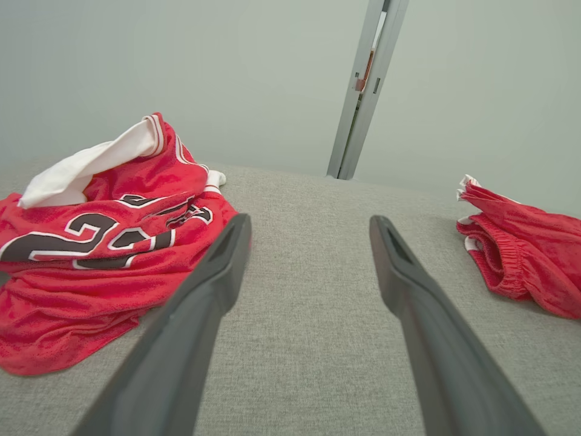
Question: What is the distance between the surface at (82, 297) and the shorts at (542, 260), measured point to point?
a) 66.6 centimetres
b) 37.7 centimetres
c) 117.6 centimetres
d) 21.3 centimetres
Answer: b)

Question: Which is more close to camera, the surface at (153, 180) or the surface at (82, 297)?
a) the surface at (82, 297)
b) the surface at (153, 180)
Answer: a)

Question: How far from the camera would you say the surface at (408, 269) is?
a) 7.9 centimetres
b) 15.2 centimetres
Answer: a)

Question: I wonder if the surface at (483, 183) is further away from the camera than the shorts at (542, 260).
a) No
b) Yes
Answer: b)

Question: Find the depth of the surface at (558, 326).
a) 14.4 centimetres
b) 7.7 centimetres
c) 26.9 centimetres
Answer: c)

Question: What's the camera depth reading for the surface at (2, 82)?
a) 130.2 centimetres
b) 63.4 centimetres
Answer: b)

